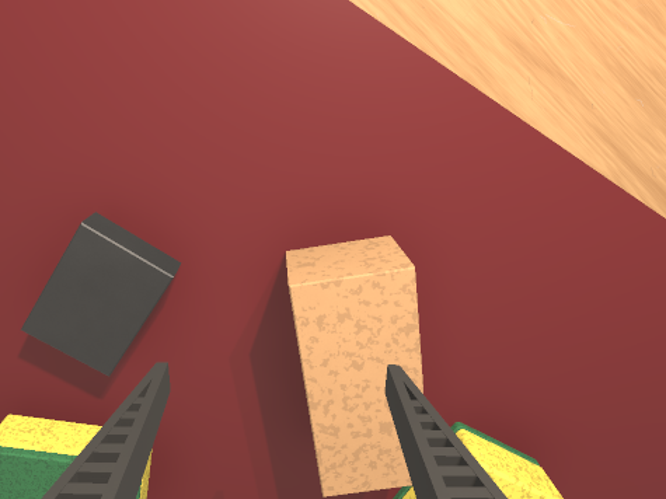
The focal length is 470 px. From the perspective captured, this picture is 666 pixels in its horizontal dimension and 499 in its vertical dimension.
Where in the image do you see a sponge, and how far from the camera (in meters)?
(34, 468), 0.259 meters

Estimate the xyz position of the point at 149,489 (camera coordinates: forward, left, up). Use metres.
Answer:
(0.314, 0.126, -0.164)

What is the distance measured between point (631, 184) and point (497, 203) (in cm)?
7.5

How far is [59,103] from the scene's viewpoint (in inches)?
8.97

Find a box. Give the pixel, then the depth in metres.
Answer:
(352, 355), 0.239 metres

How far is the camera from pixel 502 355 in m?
0.310

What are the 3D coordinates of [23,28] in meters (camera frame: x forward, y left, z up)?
(0.215, 0.152, 0.108)

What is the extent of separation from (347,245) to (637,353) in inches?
7.87

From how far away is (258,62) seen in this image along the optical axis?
0.770 ft

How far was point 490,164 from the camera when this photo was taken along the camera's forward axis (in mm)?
268

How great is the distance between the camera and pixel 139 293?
0.799 feet

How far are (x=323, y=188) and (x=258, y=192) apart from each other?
35 mm

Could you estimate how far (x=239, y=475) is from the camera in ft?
1.045

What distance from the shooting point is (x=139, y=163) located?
24.3cm

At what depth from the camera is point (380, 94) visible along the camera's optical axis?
0.248m
